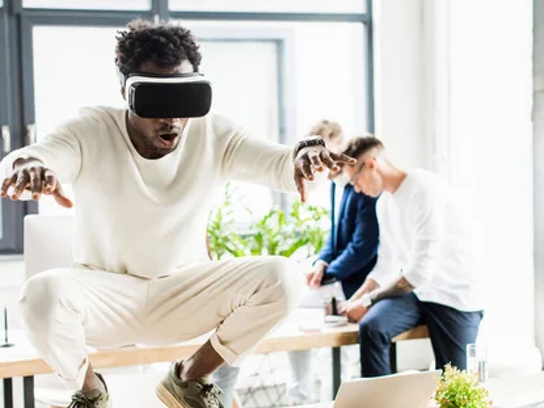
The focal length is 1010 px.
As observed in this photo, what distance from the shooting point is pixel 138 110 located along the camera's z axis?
8.31 ft

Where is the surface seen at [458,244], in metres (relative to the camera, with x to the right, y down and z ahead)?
(0.80, 0.18, 4.36)

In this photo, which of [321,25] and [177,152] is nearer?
[177,152]

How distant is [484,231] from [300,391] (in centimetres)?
131

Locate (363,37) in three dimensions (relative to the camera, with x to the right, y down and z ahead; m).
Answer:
(0.55, -1.00, 6.09)

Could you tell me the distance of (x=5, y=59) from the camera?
17.6 ft

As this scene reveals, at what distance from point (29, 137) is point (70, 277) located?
2.97 m

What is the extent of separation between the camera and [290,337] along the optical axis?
12.5ft

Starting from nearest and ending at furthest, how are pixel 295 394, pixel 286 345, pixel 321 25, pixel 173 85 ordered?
1. pixel 173 85
2. pixel 286 345
3. pixel 295 394
4. pixel 321 25

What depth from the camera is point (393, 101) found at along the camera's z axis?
5.98 metres

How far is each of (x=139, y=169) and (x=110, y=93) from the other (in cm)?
298

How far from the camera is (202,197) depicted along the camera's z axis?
283cm

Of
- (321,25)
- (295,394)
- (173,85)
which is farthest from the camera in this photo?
(321,25)

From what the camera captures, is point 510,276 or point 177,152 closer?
point 177,152

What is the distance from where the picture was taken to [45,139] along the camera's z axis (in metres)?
2.62

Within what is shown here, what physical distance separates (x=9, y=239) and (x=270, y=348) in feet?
7.16

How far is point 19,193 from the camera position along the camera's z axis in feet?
7.53

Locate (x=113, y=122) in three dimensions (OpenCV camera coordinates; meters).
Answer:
(-0.44, -0.22, 2.76)

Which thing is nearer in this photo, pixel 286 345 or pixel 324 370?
pixel 286 345

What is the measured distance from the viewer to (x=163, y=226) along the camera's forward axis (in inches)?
109

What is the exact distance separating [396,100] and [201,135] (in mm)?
3305

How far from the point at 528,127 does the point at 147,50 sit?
308cm

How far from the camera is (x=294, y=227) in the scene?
18.8ft
